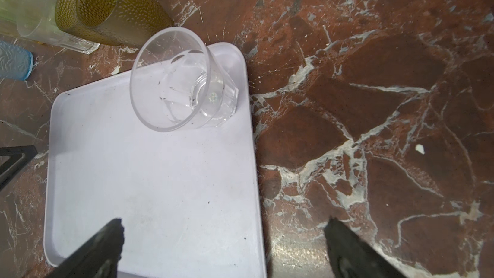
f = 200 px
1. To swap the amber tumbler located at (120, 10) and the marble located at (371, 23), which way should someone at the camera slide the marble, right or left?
left
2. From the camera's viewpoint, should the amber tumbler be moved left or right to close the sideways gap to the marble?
right
